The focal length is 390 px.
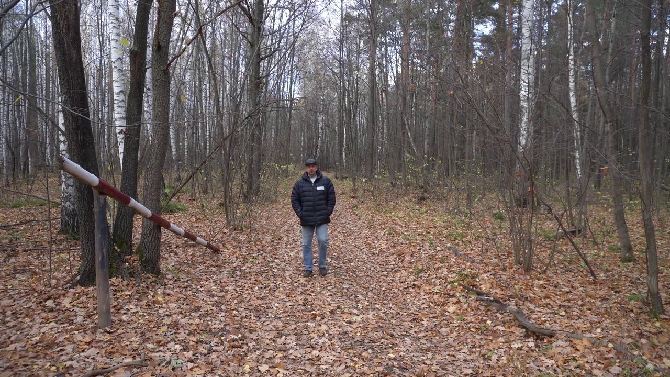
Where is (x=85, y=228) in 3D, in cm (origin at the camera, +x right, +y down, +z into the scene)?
(-327, 52, 514)

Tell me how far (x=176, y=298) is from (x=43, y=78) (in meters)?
24.5

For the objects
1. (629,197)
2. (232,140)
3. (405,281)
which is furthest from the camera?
(629,197)

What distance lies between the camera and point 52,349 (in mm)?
3691

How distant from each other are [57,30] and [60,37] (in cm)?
11

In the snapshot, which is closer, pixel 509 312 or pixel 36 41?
pixel 509 312

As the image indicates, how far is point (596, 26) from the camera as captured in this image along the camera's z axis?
23.4ft

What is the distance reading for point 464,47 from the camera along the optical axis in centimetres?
805

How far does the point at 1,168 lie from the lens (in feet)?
49.3

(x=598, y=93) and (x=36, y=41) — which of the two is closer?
(x=598, y=93)

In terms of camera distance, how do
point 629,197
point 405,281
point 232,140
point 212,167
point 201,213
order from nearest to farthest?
point 405,281 < point 232,140 < point 201,213 < point 629,197 < point 212,167

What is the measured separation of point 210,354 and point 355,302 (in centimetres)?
256

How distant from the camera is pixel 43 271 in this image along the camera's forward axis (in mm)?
5707

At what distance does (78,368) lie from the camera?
3357mm

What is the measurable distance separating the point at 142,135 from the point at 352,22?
45.3 feet

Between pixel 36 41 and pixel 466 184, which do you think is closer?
pixel 466 184

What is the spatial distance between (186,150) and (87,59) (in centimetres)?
913

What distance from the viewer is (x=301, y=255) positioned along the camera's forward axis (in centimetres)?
891

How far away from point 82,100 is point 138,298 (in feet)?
8.95

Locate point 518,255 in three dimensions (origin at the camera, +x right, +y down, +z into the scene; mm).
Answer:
(3373, 1233, 7199)

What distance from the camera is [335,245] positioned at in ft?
32.6

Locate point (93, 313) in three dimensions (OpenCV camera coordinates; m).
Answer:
(-2.78, 1.45, 4.53)

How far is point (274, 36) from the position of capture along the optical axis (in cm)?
1312
